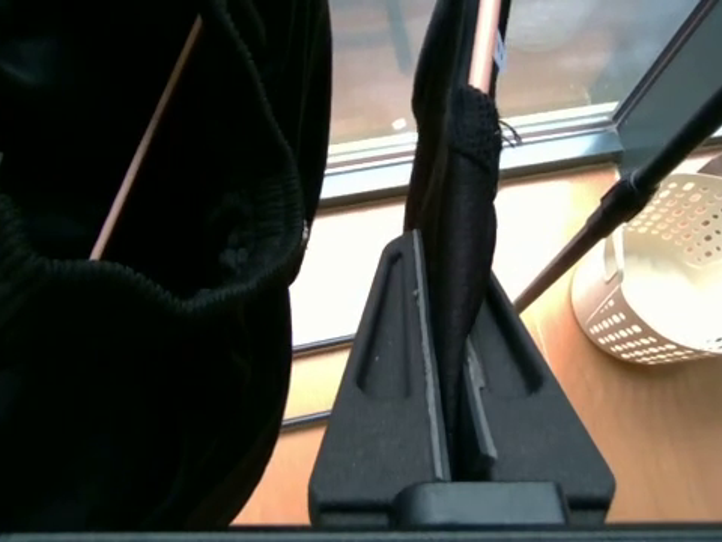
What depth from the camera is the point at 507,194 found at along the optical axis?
4.498 feet

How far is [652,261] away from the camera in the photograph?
4.032 feet

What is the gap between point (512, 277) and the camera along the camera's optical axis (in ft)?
4.24

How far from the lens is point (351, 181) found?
1366 millimetres

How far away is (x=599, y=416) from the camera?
3.766 feet

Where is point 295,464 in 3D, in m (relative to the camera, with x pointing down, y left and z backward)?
(0.438, 0.146, -1.117)

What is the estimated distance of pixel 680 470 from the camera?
1093 millimetres

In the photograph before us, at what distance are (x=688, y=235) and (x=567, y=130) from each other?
0.43 m

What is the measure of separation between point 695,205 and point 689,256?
181 mm

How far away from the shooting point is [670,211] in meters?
1.12

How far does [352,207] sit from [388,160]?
0.17 m

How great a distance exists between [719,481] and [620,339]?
447mm

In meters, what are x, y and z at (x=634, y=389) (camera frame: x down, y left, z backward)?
(0.294, -0.682, -1.165)

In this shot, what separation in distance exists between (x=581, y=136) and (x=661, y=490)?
0.94 meters

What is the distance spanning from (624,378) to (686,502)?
0.990 feet

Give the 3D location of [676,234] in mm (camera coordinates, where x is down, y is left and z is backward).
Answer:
(-93, -789, -1161)

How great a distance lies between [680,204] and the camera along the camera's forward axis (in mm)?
1085

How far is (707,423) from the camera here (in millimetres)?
1128

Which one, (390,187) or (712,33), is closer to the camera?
(712,33)

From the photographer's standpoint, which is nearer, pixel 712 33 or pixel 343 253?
pixel 712 33
